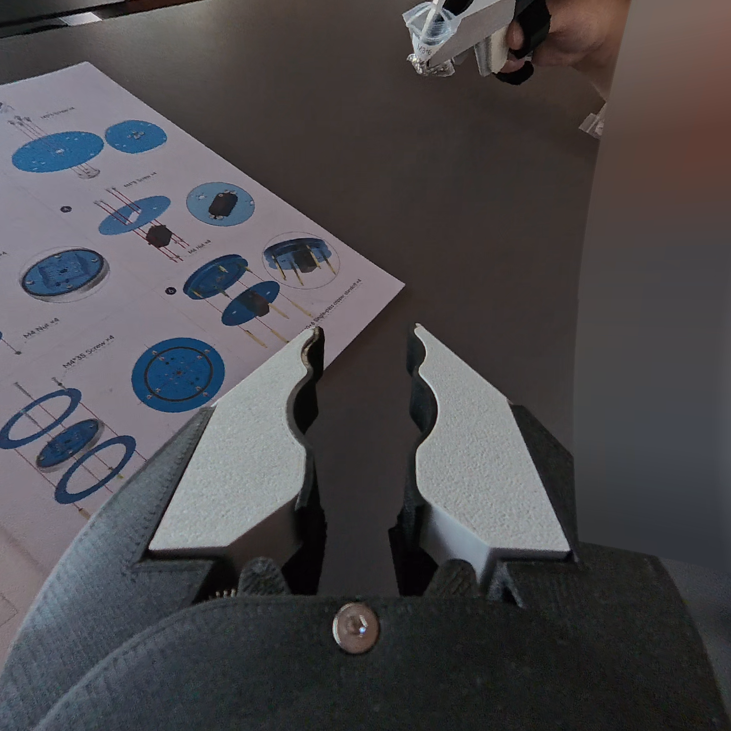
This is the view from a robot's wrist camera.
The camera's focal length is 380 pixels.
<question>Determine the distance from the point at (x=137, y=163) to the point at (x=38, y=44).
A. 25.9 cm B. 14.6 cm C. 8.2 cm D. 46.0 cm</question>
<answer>B</answer>
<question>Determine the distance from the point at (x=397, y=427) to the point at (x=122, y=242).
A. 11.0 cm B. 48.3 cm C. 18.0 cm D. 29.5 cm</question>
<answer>C</answer>
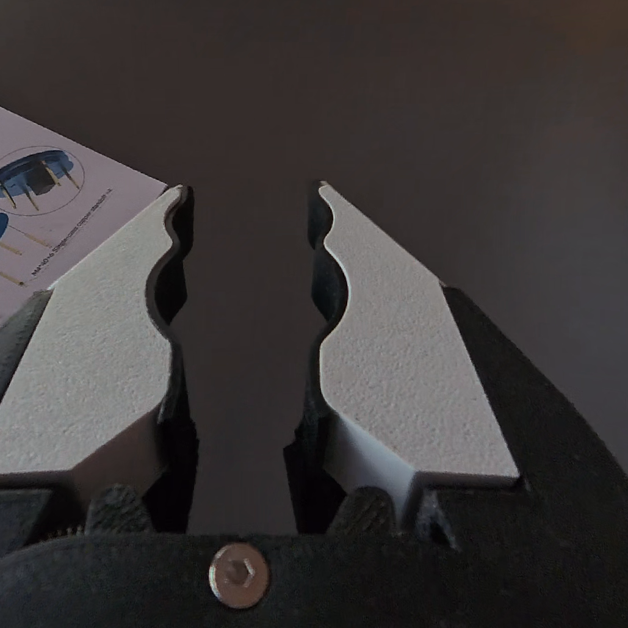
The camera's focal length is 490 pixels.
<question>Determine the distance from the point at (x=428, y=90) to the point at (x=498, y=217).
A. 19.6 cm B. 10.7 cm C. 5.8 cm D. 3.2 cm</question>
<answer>B</answer>
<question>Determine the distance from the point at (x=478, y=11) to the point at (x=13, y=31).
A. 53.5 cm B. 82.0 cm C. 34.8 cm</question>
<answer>C</answer>
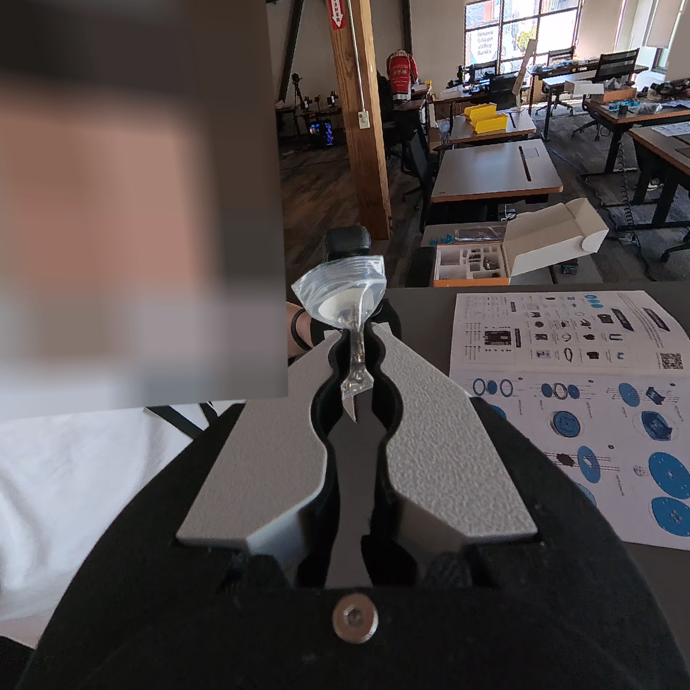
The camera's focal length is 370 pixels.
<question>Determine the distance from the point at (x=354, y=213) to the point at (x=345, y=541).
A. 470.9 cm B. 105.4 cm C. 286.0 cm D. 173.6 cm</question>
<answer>A</answer>
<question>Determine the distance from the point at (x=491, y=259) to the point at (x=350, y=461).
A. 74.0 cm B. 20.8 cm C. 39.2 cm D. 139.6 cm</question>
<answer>D</answer>
